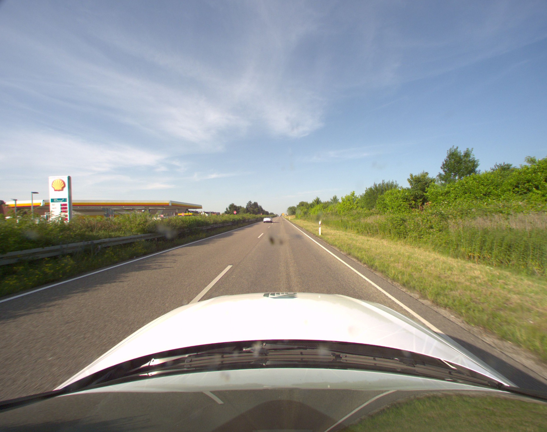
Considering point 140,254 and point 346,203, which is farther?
point 346,203

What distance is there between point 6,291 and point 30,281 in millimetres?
411

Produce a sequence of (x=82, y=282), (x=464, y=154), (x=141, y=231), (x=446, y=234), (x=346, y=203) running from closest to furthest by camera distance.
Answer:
(x=82, y=282), (x=141, y=231), (x=446, y=234), (x=464, y=154), (x=346, y=203)

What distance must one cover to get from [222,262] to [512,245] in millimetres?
9607

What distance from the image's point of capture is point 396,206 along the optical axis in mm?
27562

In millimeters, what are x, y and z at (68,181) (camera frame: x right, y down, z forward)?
(-23563, -3696, 23131)

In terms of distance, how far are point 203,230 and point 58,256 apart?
34.9ft

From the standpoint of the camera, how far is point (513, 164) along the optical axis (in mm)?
24969

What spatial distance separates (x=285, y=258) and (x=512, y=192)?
806 inches

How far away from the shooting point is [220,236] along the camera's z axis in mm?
16077

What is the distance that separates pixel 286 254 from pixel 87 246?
6.65 metres

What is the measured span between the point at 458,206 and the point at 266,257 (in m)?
13.5

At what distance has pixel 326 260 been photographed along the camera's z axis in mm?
6912

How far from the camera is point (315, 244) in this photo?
10.8 meters

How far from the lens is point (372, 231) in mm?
15424

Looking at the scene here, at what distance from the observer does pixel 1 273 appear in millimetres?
4555

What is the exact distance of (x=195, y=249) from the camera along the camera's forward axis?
9.64 m

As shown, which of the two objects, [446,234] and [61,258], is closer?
[61,258]

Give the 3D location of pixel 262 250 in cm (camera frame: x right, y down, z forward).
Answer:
(-68, 158, 925)

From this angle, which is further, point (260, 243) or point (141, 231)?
point (260, 243)

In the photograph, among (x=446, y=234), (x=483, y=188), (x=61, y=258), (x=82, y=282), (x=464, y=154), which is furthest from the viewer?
(x=464, y=154)

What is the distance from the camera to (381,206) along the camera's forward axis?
30859mm

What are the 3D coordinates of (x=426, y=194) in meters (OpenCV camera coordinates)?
(16.81, -2.30, 23.00)
